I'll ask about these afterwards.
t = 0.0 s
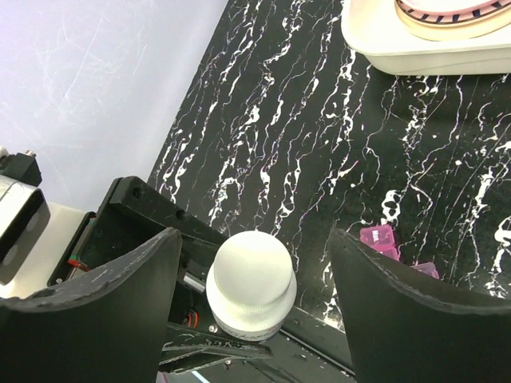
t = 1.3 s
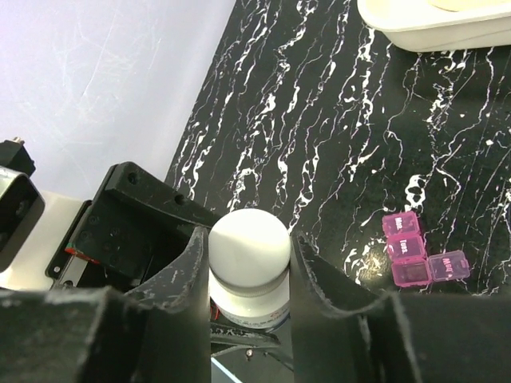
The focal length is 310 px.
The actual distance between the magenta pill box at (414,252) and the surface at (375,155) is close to 14.9 cm.
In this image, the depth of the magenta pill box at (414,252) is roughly 36.0 cm.
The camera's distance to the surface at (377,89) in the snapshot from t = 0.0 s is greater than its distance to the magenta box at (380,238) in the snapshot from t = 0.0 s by 9.2 cm.
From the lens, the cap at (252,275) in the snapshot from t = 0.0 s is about 15.2 cm away.
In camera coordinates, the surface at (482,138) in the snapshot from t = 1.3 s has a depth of 36.9 cm.
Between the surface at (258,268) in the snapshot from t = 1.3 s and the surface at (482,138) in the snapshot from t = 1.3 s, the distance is 36.8 cm.
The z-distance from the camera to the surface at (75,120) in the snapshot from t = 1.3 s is 61.0 cm.
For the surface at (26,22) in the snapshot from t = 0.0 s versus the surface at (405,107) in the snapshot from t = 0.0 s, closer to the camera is the surface at (405,107) in the snapshot from t = 0.0 s.
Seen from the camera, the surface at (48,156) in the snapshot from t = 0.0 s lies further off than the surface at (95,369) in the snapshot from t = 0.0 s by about 53.1 cm.
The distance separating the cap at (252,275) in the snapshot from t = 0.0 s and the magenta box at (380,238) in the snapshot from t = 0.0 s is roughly 29.1 cm.
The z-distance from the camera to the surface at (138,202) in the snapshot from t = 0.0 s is 19.5 cm.
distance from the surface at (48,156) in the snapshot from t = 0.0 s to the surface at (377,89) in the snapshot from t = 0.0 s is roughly 61.2 cm
